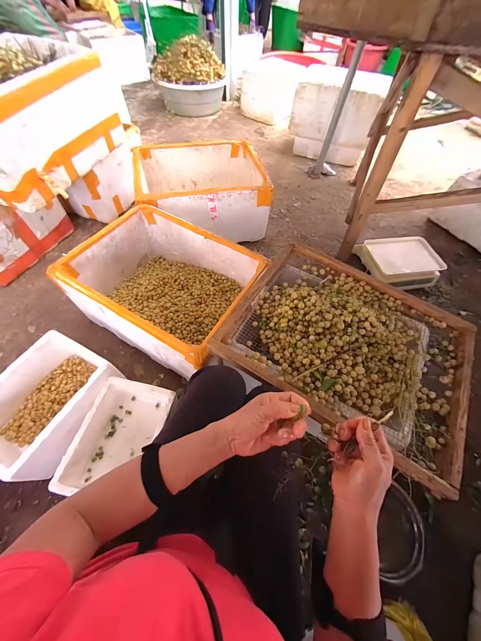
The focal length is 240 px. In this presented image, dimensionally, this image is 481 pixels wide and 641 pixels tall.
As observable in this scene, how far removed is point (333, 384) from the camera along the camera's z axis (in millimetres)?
560

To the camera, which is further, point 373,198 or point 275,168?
point 275,168

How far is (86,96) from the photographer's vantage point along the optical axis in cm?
114.4

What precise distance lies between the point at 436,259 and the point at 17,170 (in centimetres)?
166.9

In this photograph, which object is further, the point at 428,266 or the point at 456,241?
the point at 456,241

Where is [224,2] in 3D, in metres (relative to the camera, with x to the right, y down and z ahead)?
(-0.112, -2.243, 1.689)

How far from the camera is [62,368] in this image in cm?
80.4

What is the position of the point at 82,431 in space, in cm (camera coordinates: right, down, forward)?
(-42.5, 29.9, 64.3)

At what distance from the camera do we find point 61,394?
75.4cm

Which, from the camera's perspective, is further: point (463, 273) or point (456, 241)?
point (456, 241)

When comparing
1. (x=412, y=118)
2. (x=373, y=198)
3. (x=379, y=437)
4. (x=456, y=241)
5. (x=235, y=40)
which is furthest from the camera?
(x=235, y=40)

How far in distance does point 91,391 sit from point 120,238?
0.546 meters

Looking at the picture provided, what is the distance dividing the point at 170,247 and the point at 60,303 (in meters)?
0.501

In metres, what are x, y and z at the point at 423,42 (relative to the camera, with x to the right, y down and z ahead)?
(0.456, -0.696, 0.597)

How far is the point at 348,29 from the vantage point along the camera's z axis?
2.285 ft

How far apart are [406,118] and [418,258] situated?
0.617 meters

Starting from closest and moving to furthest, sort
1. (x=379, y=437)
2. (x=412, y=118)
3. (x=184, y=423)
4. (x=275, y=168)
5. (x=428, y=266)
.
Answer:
(x=379, y=437) < (x=184, y=423) < (x=412, y=118) < (x=428, y=266) < (x=275, y=168)

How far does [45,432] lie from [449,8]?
138.9 cm

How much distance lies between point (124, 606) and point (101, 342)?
34.07 inches

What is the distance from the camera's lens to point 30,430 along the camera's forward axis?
708mm

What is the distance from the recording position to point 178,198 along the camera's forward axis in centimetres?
95.6

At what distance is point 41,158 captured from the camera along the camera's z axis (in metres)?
0.852

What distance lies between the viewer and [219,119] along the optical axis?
6.338 ft
